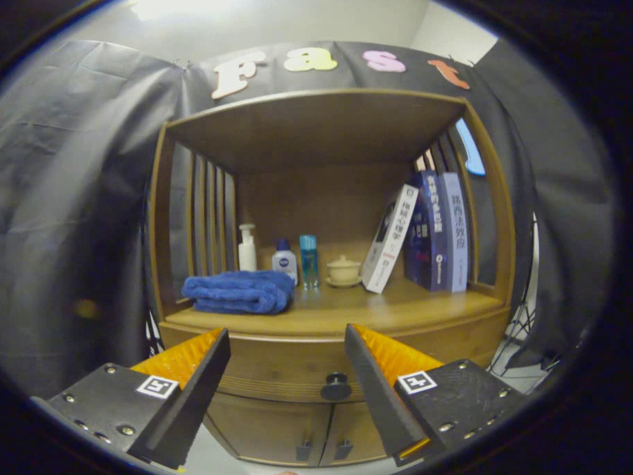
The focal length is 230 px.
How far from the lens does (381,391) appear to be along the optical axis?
0.232 ft

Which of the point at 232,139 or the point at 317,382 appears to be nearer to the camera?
the point at 317,382

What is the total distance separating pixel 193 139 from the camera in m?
0.370

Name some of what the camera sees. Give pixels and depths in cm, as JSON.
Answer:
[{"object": "countertop", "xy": [394, 309], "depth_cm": 32.4}, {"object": "shut drawer", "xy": [283, 369], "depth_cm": 24.0}]

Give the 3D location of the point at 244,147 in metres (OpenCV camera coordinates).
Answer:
(-0.157, -0.238, 0.459)

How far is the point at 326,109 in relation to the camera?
0.340 metres

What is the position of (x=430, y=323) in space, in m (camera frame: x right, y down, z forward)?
(0.154, 0.126, 0.251)

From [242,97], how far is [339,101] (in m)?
0.662

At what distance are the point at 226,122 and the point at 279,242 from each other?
0.356 m

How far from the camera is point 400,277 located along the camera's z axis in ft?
1.893

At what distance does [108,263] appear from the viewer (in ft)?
1.547

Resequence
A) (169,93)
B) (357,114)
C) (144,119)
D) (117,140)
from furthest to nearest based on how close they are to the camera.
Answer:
(169,93) > (144,119) > (117,140) > (357,114)

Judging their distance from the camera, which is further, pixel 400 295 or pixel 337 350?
pixel 400 295

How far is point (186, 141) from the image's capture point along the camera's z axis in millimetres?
368

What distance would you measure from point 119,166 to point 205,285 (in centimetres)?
59.8

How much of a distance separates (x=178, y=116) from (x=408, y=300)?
1112 millimetres

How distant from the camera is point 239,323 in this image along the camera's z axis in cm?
28.7

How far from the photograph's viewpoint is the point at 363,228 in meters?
0.631
